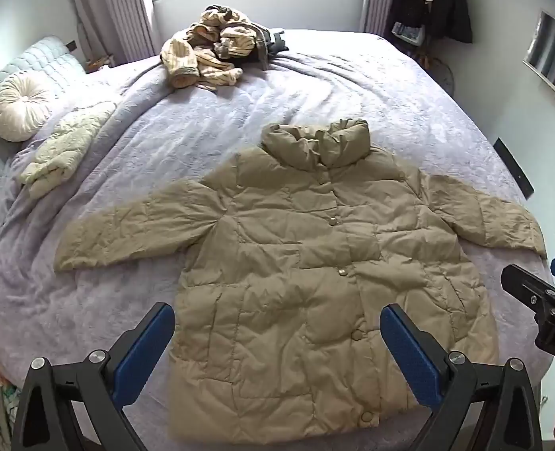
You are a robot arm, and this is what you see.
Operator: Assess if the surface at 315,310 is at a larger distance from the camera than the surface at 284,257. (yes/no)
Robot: No.
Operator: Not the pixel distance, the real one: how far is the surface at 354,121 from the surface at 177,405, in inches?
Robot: 25.9 in.
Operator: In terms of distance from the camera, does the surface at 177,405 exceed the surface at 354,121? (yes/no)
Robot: No.
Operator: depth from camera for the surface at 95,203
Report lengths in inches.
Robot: 20.6 in.
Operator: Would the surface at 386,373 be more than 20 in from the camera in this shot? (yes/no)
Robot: No.
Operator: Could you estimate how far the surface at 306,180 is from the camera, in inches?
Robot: 19.8 in.
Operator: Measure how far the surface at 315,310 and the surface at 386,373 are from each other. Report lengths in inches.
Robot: 5.6 in.
